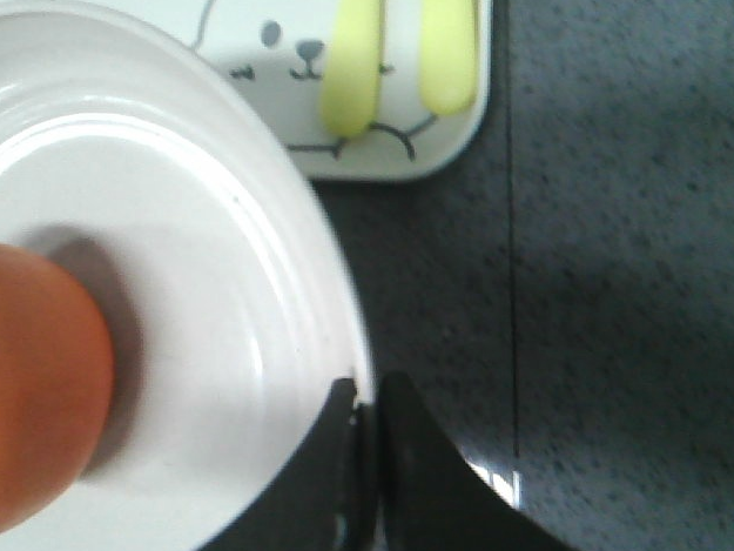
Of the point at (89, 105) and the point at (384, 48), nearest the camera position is the point at (89, 105).
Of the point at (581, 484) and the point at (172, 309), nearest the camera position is the point at (172, 309).
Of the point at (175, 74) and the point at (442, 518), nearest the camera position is the point at (442, 518).
